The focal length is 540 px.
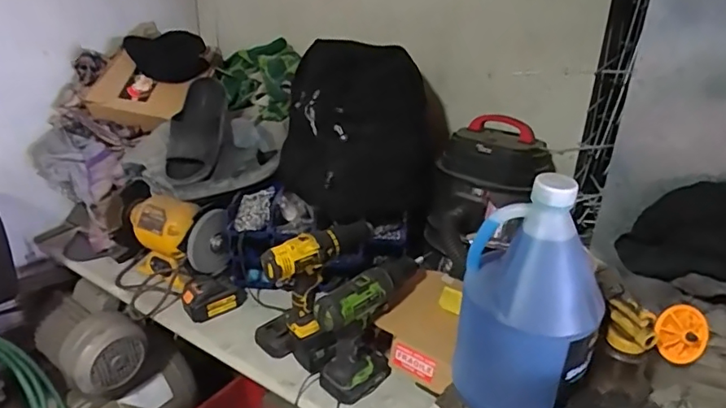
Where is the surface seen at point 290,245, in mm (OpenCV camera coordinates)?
(-126, 73, 938)

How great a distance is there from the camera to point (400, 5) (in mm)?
1367

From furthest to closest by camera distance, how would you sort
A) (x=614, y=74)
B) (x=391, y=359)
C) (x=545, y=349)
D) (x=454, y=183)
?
1. (x=454, y=183)
2. (x=391, y=359)
3. (x=614, y=74)
4. (x=545, y=349)

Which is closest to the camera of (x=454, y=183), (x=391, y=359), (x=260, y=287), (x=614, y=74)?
(x=614, y=74)

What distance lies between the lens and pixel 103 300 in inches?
54.56

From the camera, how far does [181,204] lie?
128.9 centimetres

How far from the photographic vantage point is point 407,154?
1159 millimetres

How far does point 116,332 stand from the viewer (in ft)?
4.32

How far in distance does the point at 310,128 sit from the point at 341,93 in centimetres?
10.4

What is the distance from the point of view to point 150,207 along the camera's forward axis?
1.29 meters

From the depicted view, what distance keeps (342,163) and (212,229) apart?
0.33 metres

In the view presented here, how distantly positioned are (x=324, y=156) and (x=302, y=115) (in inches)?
4.62

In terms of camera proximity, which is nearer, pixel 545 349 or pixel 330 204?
pixel 545 349

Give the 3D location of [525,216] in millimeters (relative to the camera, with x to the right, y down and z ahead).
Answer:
(163, 13, 543)

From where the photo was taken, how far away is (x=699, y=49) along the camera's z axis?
2.127ft

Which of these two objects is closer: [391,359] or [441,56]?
[391,359]

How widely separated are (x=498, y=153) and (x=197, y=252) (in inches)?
27.89

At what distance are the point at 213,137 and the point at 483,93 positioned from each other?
69.6 centimetres

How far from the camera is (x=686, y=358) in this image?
58.7 centimetres

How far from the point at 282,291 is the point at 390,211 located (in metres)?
0.32

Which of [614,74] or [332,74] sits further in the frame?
[332,74]

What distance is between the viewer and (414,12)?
136.9cm

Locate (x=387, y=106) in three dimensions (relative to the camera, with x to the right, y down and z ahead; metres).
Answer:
(0.054, -0.213, 1.172)
